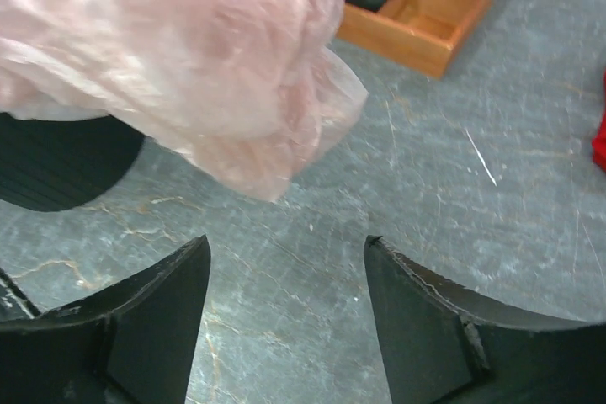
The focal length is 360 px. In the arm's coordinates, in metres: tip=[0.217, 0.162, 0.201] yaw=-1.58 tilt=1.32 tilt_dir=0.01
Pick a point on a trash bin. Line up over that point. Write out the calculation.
Trash bin: at (43, 164)
Spot straight below the gripper: (309, 312)
Error right in the image ≈ -0.226 m
Error up in the image ≈ 0.117 m
Image right, in the arm's axes = (cos(yaw), sin(yaw)) = (cos(-1.58), sin(-1.58)) = (-0.009, -1.000)
Image up, in the arm's axes = (-sin(yaw), cos(yaw)) = (1.000, -0.009)
Move = error right * image right + error up * image up = -0.226 * (-0.009, -1.000) + 0.117 * (1.000, -0.009) = (0.119, 0.225) m
New position = tip + move = (0.217, 0.162) + (0.119, 0.225) = (0.336, 0.387) m
Length of the move = sqrt(0.119^2 + 0.225^2) = 0.255 m
Already lined up (within 0.02 m)? 0.255 >= 0.02, so no
